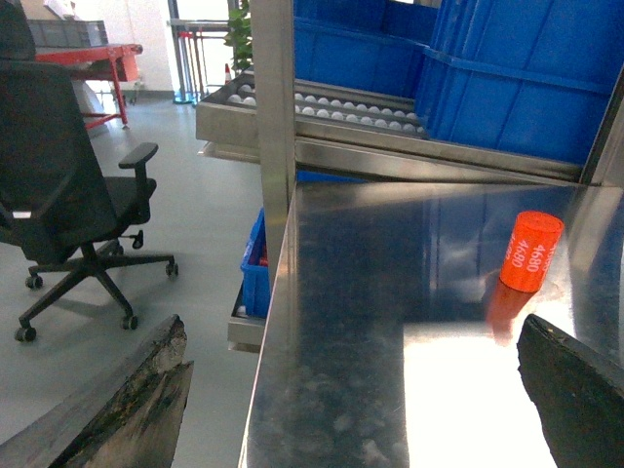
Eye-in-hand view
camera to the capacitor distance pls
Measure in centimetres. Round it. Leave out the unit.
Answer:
43
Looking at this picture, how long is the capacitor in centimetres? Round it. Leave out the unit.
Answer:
9
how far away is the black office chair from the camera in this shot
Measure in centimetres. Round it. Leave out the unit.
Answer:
131
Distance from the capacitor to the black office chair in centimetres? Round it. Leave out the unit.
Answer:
139
